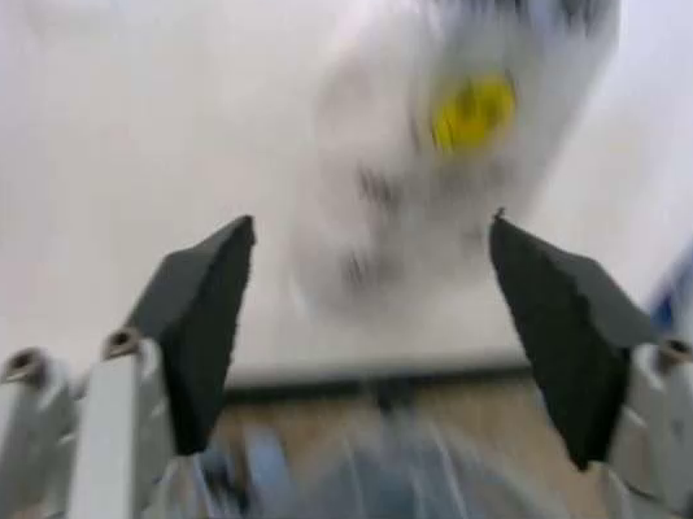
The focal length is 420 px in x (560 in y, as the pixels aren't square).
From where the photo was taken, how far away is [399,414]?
632 mm

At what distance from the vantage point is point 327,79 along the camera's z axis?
0.35 meters

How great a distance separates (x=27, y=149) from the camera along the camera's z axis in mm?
325

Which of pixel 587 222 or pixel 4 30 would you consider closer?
pixel 4 30

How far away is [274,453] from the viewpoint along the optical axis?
537mm

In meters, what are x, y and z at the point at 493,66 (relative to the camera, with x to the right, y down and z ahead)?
(0.130, -0.128, 0.370)

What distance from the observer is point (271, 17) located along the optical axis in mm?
322

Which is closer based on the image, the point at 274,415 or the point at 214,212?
the point at 214,212

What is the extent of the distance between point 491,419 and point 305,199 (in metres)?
0.47

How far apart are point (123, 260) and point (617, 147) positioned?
0.57m

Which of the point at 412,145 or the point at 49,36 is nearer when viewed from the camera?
the point at 49,36

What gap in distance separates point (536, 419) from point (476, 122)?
0.48 meters

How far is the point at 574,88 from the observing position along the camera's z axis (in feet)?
1.45

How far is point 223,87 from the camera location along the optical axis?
341mm

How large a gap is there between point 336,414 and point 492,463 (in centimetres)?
24.2

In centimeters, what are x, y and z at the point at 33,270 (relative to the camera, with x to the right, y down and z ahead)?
(-29.1, 0.8, 38.1)

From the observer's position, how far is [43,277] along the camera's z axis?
38.9 centimetres

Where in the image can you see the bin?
(365, 489)
